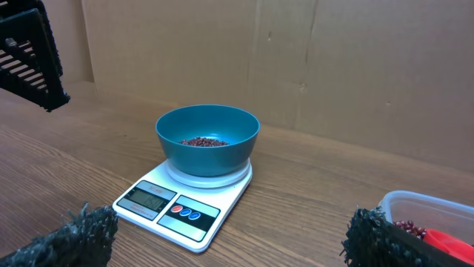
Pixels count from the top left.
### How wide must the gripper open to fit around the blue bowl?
13.6 cm.

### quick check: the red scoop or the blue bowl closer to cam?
The red scoop.

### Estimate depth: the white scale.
33.8 cm.

